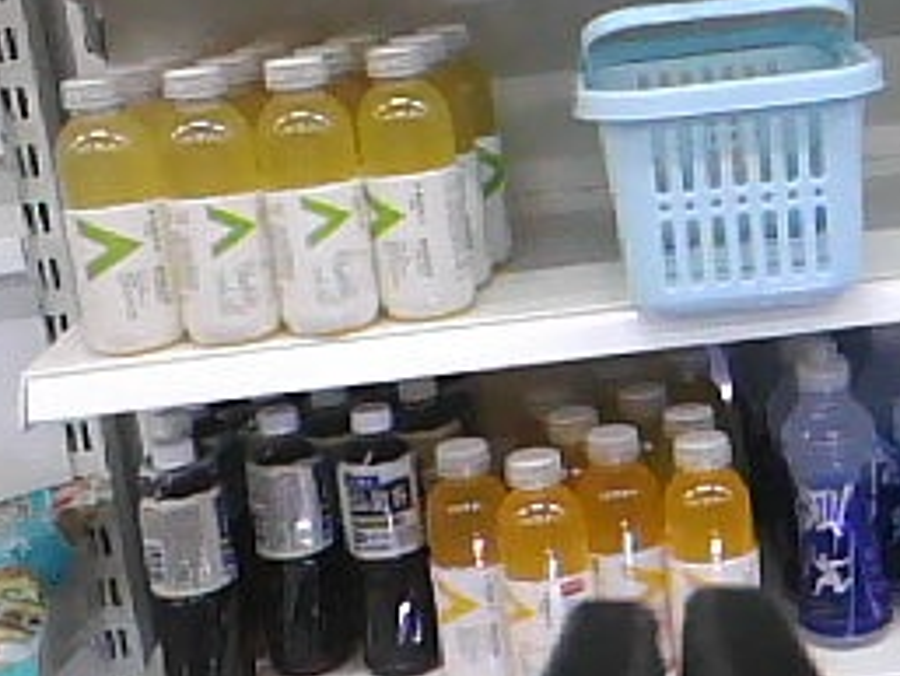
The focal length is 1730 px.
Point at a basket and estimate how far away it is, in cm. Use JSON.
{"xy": [730, 194], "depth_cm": 108.5}
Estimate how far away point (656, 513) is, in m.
1.228
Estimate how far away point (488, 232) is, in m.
1.272
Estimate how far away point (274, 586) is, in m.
1.313
